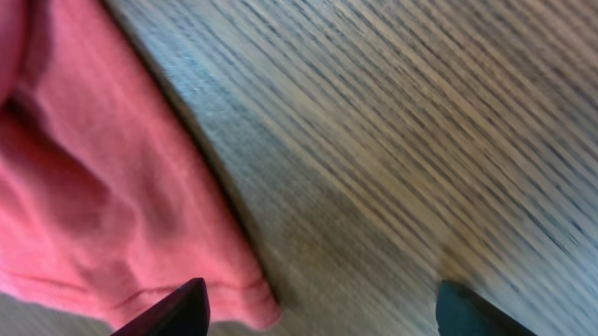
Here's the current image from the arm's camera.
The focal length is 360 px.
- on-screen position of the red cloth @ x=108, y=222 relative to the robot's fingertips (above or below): above
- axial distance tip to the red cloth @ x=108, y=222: 0.036 m
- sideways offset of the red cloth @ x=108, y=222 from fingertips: left: 0.081 m
